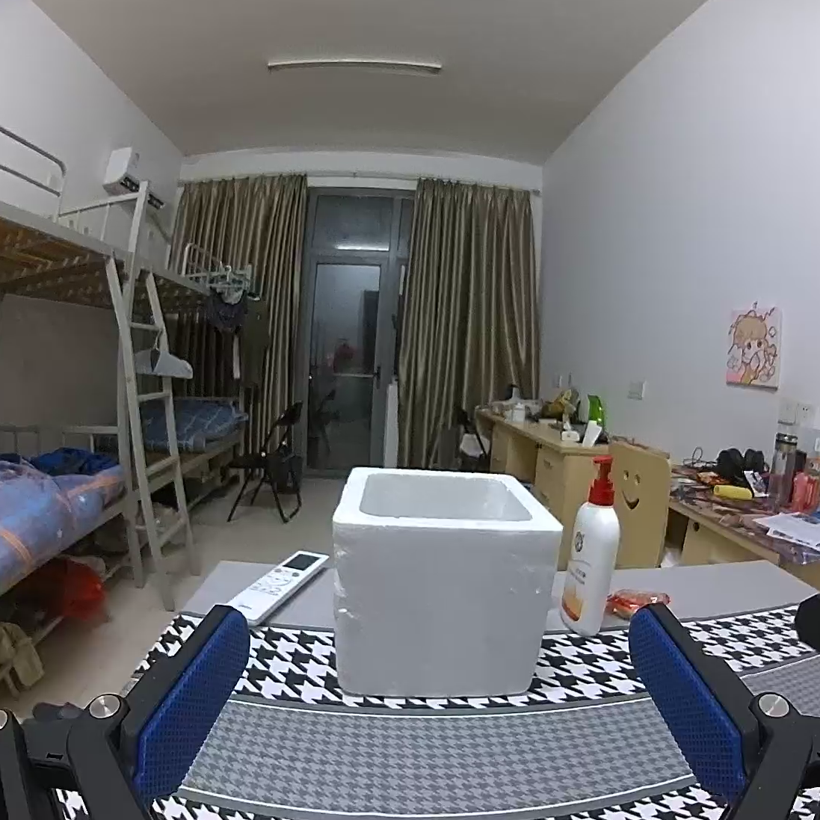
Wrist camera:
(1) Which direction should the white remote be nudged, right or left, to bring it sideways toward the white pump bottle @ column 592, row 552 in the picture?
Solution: right
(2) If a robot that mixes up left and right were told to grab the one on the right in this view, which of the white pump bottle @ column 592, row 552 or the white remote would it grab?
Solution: the white remote
